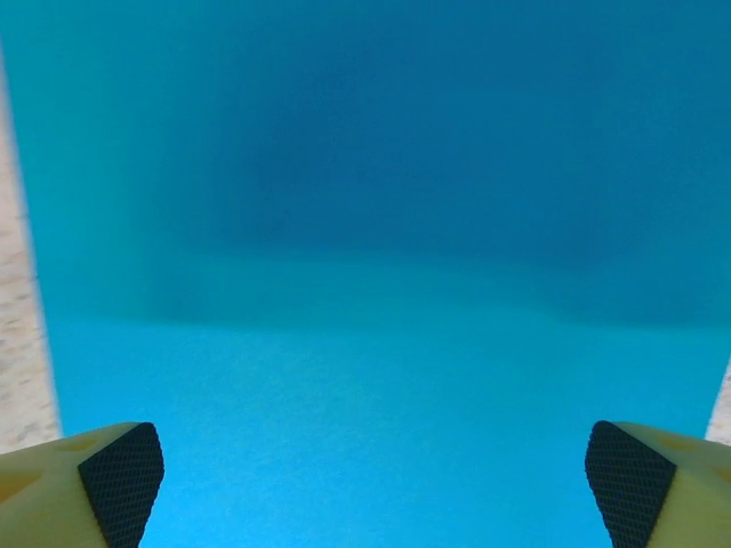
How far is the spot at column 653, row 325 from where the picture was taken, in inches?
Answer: ~4.7in.
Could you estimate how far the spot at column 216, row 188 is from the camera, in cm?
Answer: ~11.2cm.
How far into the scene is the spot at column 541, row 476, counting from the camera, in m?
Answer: ~0.135m.
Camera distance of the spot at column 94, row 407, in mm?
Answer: ~131mm.
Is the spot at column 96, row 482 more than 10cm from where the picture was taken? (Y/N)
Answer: N.
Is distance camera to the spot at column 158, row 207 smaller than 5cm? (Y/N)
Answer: N.
